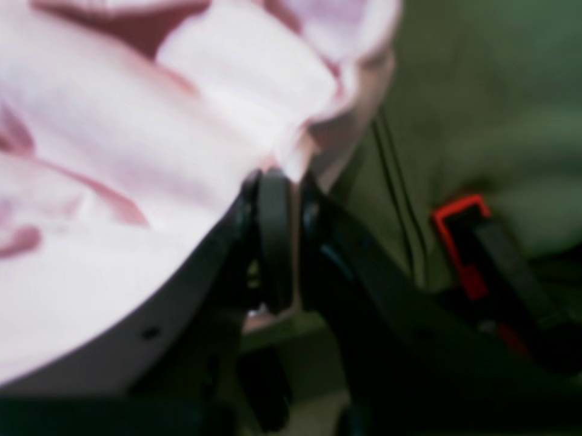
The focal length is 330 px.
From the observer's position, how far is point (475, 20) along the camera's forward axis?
0.588 ft

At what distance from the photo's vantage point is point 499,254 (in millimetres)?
163

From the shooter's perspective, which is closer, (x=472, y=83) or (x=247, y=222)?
(x=247, y=222)

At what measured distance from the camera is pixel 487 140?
0.598 feet

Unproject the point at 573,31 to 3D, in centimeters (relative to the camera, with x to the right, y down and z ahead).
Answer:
(15.4, -10.2, 17.9)

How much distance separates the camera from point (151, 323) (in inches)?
2.37

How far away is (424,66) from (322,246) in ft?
0.473

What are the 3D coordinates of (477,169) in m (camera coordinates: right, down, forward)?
(0.103, -0.027, 0.183)

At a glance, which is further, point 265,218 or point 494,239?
point 494,239

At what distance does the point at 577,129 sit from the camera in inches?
7.09

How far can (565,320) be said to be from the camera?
14.8 cm

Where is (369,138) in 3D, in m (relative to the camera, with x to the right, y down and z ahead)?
(0.043, -0.044, 0.183)

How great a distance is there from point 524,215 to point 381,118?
9.6cm

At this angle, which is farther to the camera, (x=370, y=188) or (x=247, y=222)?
(x=370, y=188)

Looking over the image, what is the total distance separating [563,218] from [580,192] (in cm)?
1.7

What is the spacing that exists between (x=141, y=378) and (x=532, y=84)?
224 mm

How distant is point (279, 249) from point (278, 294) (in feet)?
0.047

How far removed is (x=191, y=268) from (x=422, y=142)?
153mm

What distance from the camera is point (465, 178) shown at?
0.601 feet

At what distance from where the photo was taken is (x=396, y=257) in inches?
7.23

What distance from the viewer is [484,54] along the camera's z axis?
180 millimetres
